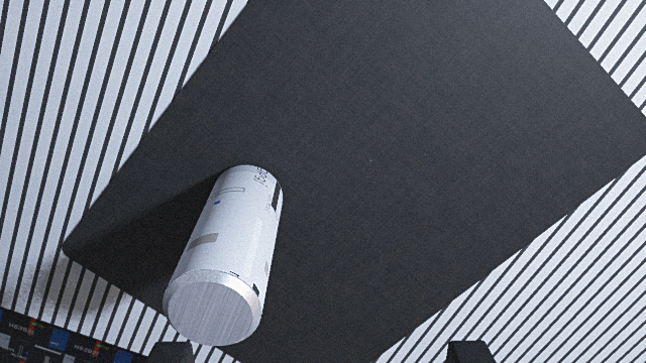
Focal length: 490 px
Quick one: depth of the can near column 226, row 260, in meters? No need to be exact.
About 0.26 meters from the camera.
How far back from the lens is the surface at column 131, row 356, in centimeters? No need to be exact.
The surface at column 131, row 356 sits about 168 centimeters away.
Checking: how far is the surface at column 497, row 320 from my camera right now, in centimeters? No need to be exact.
Looks like 43 centimeters.
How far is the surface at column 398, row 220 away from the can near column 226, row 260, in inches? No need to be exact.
They're about 7 inches apart.
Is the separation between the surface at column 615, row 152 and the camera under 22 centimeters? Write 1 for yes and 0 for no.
0
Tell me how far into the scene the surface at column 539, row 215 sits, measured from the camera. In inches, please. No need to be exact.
Approximately 15 inches.
